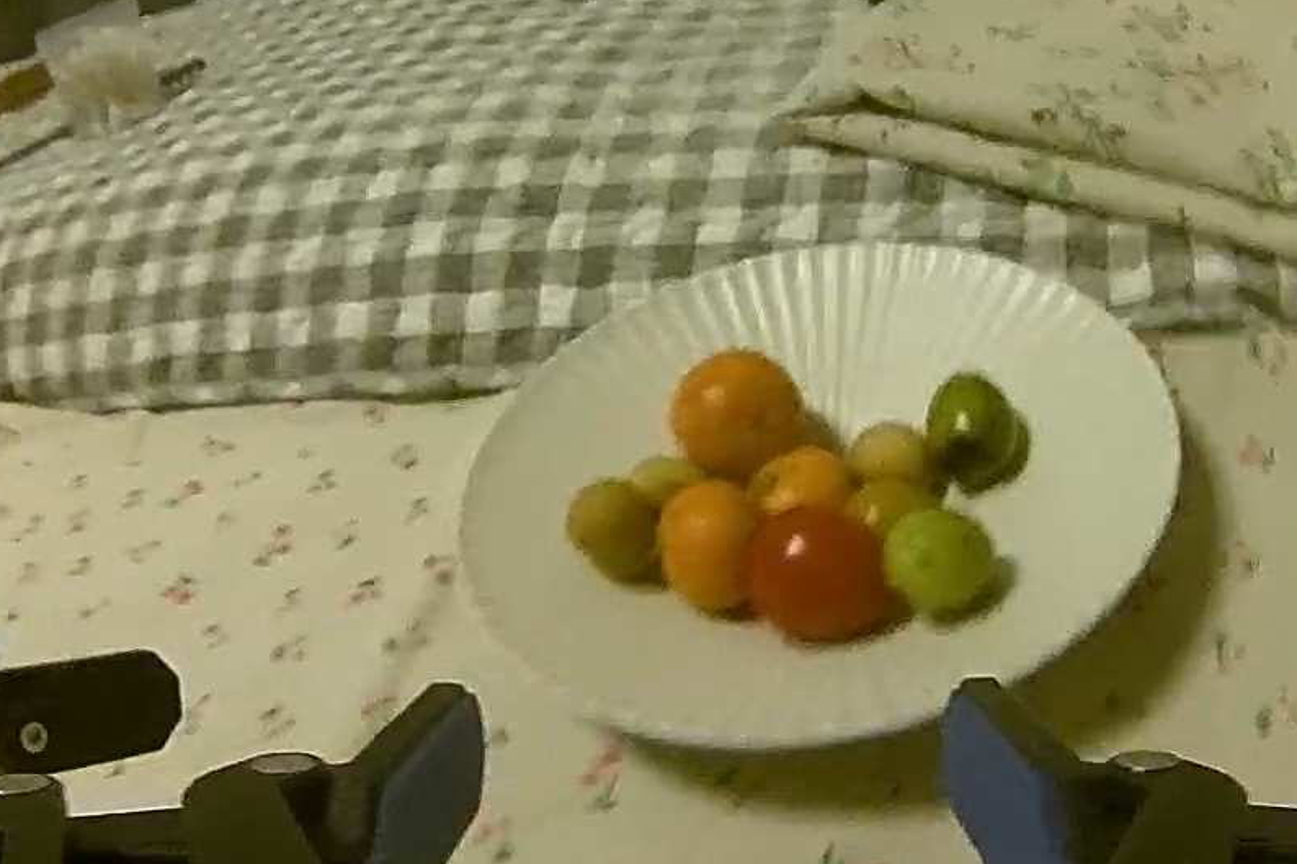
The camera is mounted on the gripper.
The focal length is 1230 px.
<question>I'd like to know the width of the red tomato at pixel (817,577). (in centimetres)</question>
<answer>3.6cm</answer>
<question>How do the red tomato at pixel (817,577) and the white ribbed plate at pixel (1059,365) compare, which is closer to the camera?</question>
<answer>the red tomato</answer>
